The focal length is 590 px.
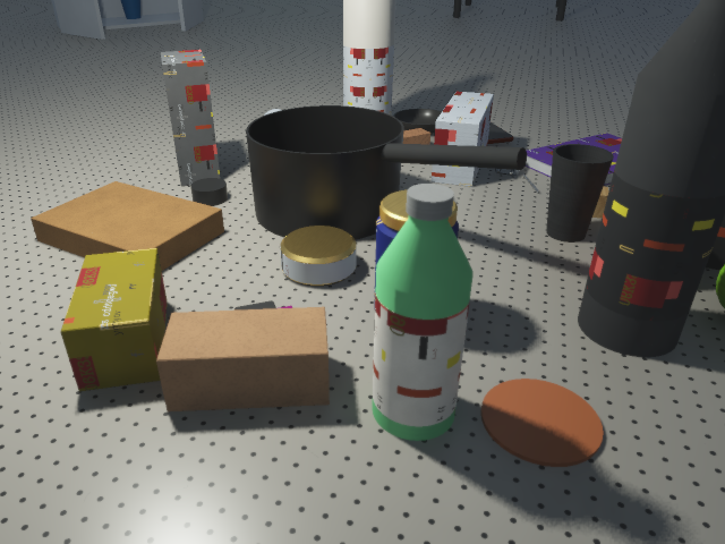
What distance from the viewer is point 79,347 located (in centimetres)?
46.6

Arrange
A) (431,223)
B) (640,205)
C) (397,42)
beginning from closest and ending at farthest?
(431,223) < (640,205) < (397,42)

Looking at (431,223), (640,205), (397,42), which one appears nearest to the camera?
(431,223)

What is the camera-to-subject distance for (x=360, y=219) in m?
0.718

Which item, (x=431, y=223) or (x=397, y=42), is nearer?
(x=431, y=223)

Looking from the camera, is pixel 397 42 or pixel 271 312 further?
pixel 397 42

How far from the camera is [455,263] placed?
0.390m

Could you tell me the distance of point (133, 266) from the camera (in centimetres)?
54.1

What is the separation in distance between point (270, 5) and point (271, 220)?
2309mm

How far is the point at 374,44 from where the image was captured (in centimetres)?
97.6

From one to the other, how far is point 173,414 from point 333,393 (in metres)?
0.132

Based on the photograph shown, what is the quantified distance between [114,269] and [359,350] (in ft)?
0.789

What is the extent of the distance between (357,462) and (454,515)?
7.7cm

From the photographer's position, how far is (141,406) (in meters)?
0.476

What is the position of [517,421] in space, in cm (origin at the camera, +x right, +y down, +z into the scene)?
(12.0, 11.6, 46.7)

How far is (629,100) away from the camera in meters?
1.285

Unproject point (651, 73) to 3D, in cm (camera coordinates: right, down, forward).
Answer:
(21.6, -14.9, 45.5)

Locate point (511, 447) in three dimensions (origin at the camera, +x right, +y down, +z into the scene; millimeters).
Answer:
(110, 130, 444)

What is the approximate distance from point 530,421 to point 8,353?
0.467m

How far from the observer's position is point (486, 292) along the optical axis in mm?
631

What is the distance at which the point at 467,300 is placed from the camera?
15.97 inches

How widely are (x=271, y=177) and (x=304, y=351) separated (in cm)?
30.6
